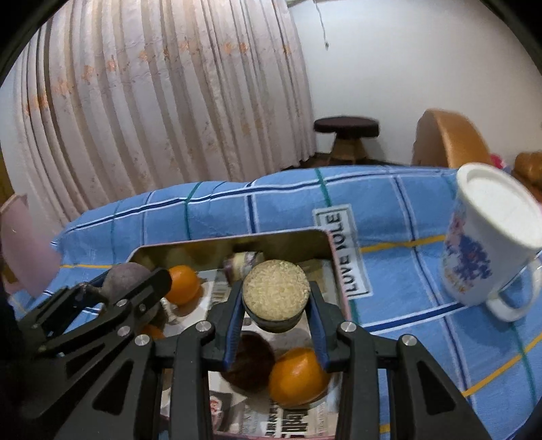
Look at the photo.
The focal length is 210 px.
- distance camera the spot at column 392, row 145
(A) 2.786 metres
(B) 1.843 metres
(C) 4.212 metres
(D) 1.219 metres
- B
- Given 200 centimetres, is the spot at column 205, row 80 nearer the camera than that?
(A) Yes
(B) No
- A
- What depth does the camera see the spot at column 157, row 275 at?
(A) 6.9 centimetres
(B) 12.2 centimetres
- B
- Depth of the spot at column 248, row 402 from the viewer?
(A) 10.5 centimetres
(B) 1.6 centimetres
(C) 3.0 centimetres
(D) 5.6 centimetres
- A
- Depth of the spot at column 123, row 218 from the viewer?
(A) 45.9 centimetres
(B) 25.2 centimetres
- B
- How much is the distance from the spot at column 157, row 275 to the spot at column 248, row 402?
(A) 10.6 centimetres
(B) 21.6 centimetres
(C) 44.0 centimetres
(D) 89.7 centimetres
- A
